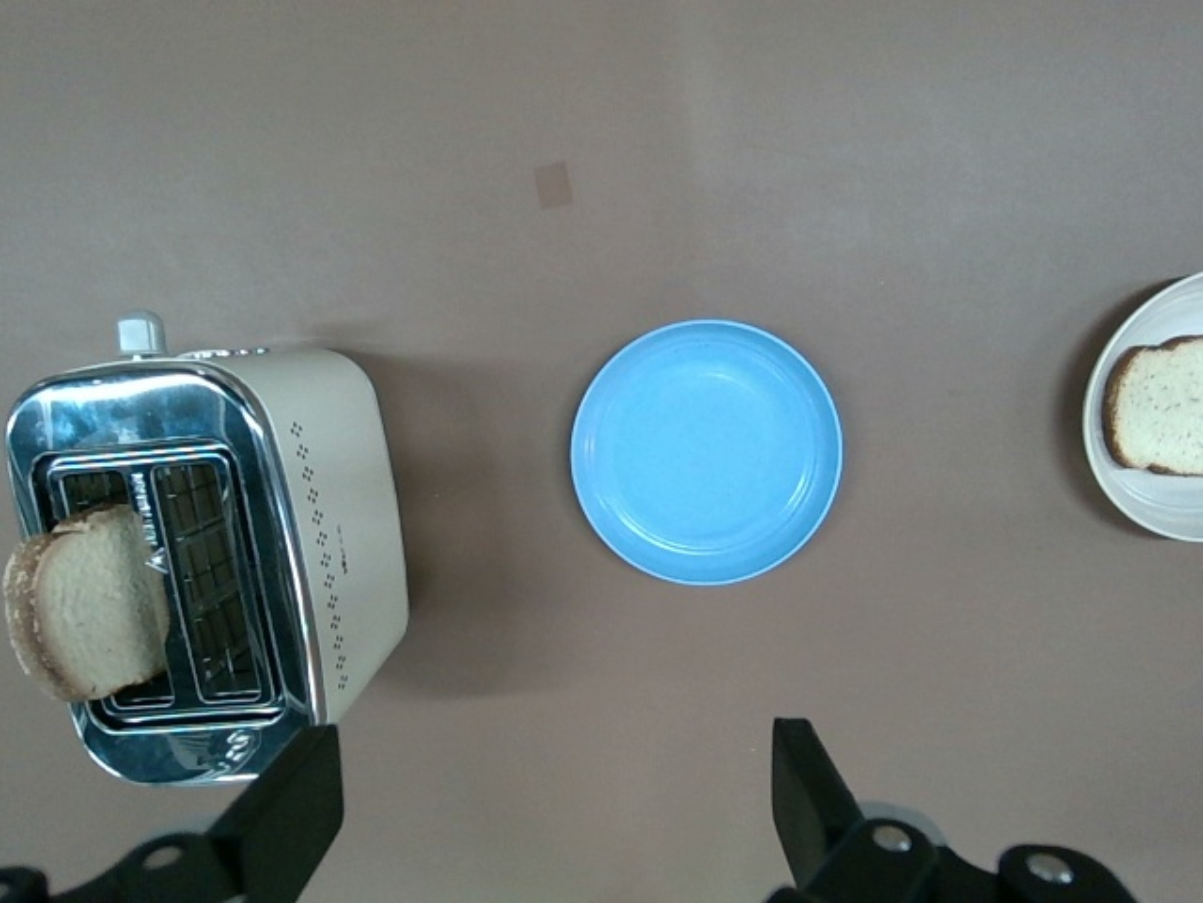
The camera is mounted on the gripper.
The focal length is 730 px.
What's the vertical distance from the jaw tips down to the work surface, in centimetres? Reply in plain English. The tips are 40.2 cm up.
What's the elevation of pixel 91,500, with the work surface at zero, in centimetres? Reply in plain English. It's 16.5 cm up.
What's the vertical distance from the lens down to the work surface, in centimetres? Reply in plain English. The camera is at 55.1 cm.
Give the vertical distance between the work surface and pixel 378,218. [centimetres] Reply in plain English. It's 0.0 cm up.
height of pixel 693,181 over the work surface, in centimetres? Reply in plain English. It's 0.0 cm up.
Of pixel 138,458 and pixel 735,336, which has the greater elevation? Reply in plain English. Pixel 138,458 is higher.
